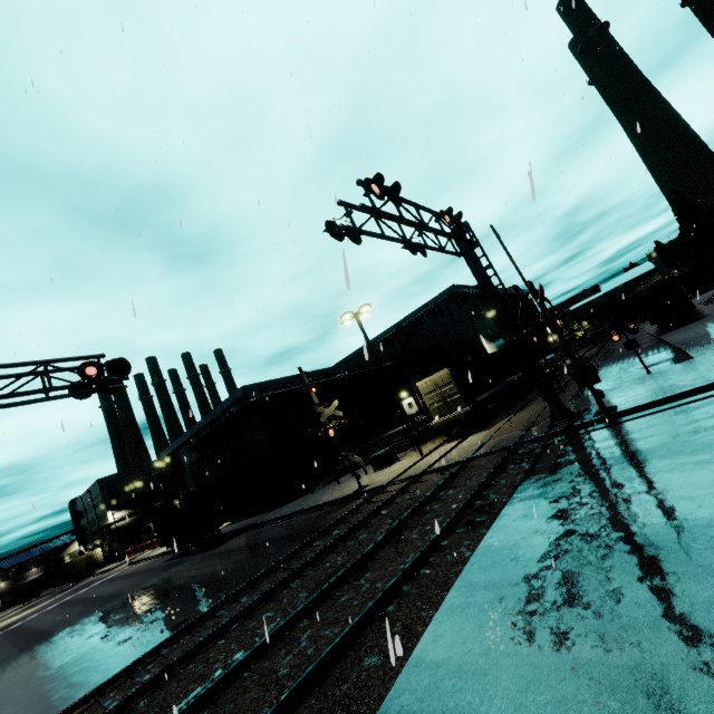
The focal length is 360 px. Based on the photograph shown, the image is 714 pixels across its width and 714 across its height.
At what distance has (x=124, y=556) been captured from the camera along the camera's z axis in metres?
62.1

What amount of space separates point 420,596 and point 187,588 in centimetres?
1449

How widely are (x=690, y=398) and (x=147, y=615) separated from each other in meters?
20.7

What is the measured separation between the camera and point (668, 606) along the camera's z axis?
12.9 feet

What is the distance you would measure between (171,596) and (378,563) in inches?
511

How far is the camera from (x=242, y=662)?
639cm

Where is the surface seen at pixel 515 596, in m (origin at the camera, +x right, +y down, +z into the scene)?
(2.34, 3.52, 5.25)

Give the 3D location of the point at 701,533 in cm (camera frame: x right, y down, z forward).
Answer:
(462, 237, 479)

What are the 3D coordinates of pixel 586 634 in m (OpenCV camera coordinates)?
(2.60, 3.15, 4.05)

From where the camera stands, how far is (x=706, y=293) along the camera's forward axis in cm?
4981

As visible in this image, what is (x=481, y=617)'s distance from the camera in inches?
202

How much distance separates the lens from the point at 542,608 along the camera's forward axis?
4.76 metres

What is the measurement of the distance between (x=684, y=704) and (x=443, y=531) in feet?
18.0

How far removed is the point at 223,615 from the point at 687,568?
10590mm

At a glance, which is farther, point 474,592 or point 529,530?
point 529,530

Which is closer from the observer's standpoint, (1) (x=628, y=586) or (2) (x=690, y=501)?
(1) (x=628, y=586)

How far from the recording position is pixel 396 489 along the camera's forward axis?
15961mm

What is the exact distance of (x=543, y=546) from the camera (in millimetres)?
6238

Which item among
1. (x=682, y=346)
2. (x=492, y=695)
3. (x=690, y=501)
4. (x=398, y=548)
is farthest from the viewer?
(x=682, y=346)

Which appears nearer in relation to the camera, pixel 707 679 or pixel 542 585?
pixel 707 679

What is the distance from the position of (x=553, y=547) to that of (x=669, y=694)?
3087mm

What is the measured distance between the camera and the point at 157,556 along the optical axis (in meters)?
38.9

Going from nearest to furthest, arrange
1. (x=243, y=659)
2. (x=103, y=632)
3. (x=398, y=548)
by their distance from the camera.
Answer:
1. (x=243, y=659)
2. (x=398, y=548)
3. (x=103, y=632)
